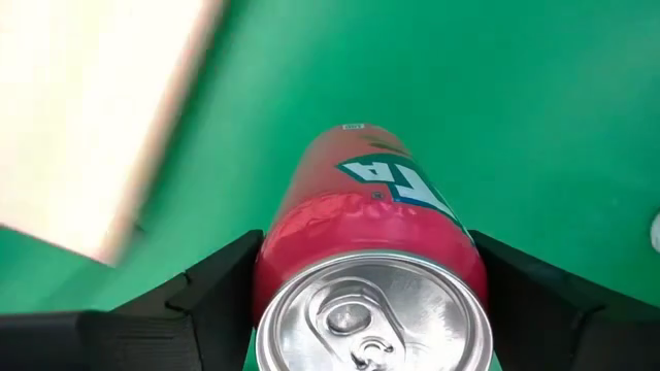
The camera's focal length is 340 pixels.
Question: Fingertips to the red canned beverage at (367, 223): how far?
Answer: About 4 centimetres.

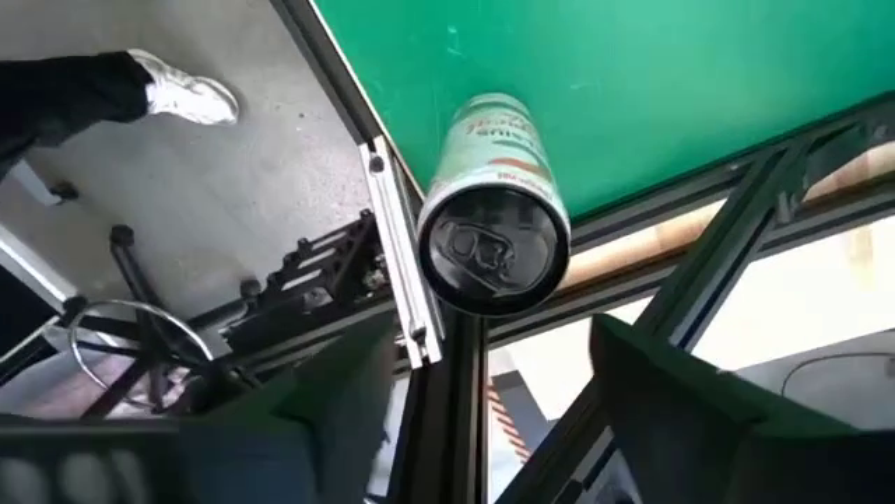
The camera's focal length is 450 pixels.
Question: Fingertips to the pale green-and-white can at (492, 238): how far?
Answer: About 4 centimetres.

